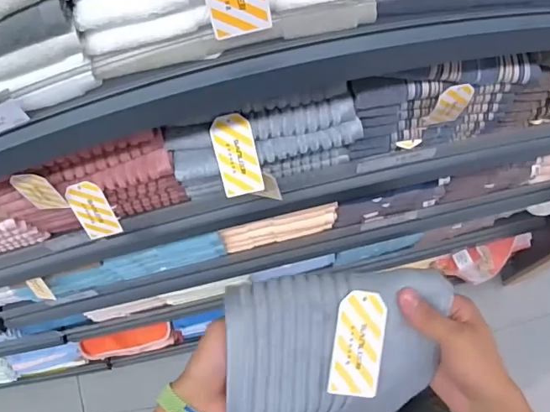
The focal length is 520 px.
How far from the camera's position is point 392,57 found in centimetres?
44.0

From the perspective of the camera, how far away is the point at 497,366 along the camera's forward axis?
15.09 inches

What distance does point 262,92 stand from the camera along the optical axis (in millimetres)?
477

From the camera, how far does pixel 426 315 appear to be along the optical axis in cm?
40.0

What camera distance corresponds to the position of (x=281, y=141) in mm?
504

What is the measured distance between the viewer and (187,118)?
48.0cm

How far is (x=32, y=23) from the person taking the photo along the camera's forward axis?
28.8cm

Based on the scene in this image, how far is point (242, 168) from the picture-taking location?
0.51 meters
